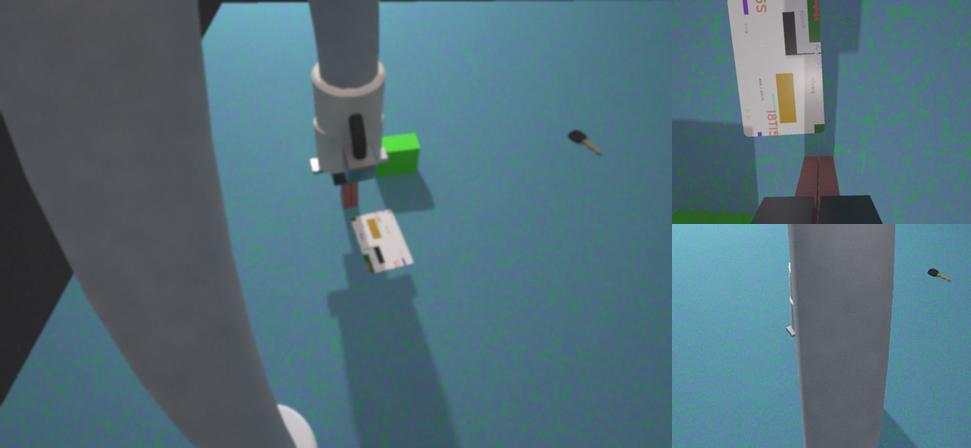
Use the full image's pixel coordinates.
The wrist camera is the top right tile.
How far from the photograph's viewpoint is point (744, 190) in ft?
0.424

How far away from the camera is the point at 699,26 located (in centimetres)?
11.0

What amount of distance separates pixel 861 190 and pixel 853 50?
98 millimetres

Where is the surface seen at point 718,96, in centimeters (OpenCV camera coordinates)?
(-6.7, -1.0, 11.7)

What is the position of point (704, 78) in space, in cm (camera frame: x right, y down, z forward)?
(-7.4, -2.2, 11.5)

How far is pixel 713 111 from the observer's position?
0.119 metres

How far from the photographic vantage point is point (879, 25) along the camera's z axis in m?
0.112

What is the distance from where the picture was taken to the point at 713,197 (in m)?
0.130

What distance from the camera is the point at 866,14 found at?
0.364ft

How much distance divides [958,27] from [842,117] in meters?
0.092

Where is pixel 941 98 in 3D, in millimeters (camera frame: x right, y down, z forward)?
(80, -9, 121)

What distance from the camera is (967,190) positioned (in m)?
0.133

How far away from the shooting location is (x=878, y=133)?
0.124 meters

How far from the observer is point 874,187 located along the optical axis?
131 millimetres
